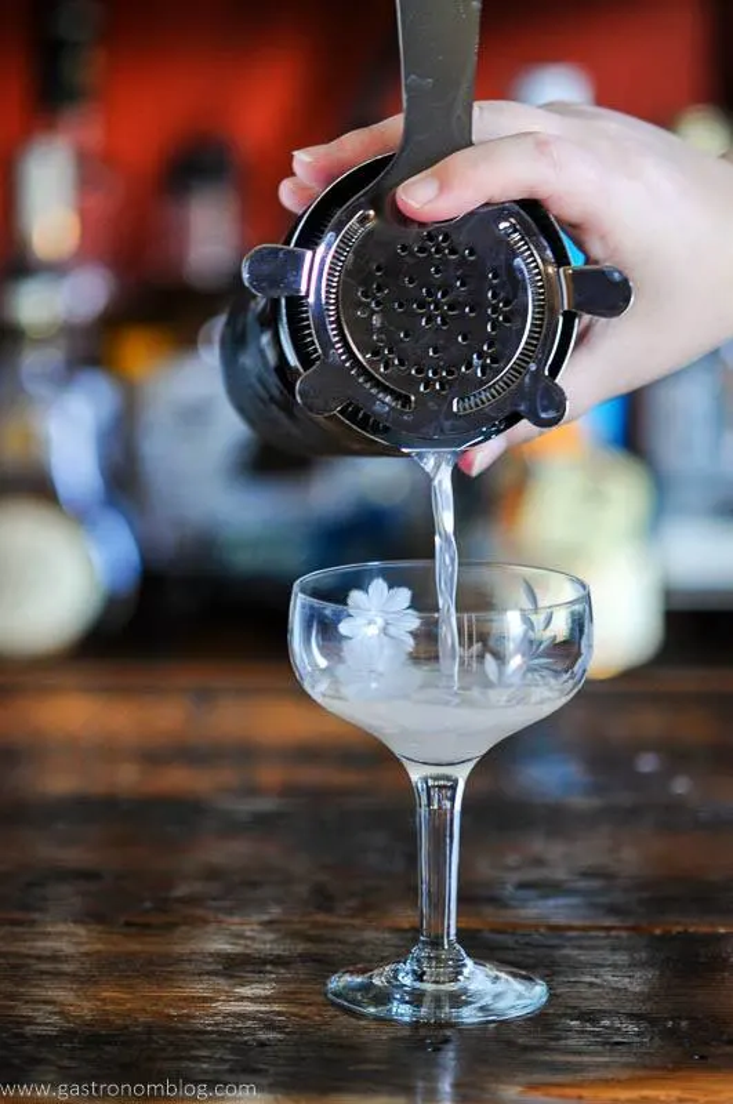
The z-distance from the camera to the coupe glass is 82.4 cm.
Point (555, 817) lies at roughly 104.9 cm from the camera.
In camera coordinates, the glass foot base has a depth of 82.5 cm.
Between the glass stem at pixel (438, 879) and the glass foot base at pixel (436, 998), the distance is 3.8 cm.
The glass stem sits 84.4 cm from the camera.
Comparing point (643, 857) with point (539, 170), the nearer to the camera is point (539, 170).
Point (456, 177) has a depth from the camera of 79.8 cm.
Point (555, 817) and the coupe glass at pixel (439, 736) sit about 23.5 cm from each other.
